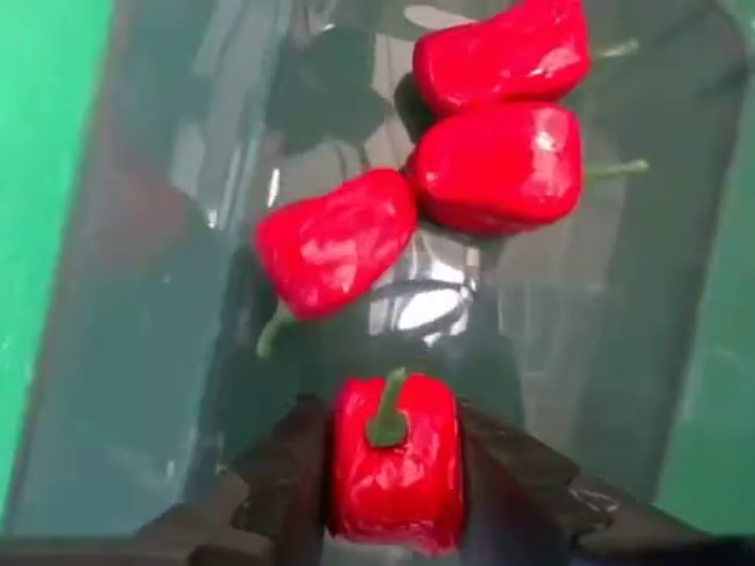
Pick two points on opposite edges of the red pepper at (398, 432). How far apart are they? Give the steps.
Physical size ≈ 2.7 cm
Opposite edges: (393, 544), (401, 369)
Size in the image = √((401 − 393)² + (544 − 369)²) = 175 px
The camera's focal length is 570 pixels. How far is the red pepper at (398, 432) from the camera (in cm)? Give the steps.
Depth = focal length × physical size / size in the image = 570 × 2.7 / 175 = 8.8 cm
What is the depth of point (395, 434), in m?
0.088
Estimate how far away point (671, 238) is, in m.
0.149
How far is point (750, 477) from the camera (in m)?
0.154
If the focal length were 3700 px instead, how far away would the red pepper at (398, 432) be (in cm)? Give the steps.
Depth = focal length × physical size / size in the image = 3700 × 2.7 / 175 = 57.1 cm
